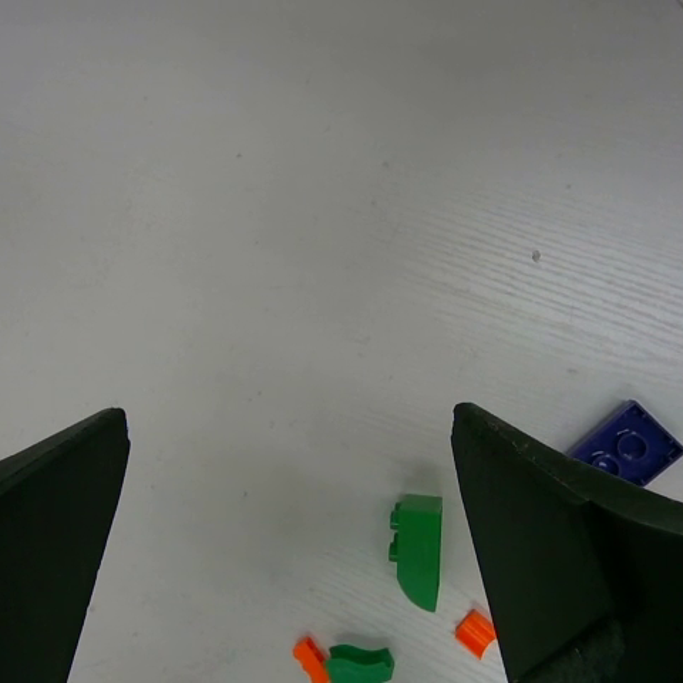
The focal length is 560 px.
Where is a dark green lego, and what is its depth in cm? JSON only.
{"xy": [414, 548], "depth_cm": 26.9}
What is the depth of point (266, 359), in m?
0.321
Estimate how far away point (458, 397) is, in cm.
29.2
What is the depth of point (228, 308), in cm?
32.8
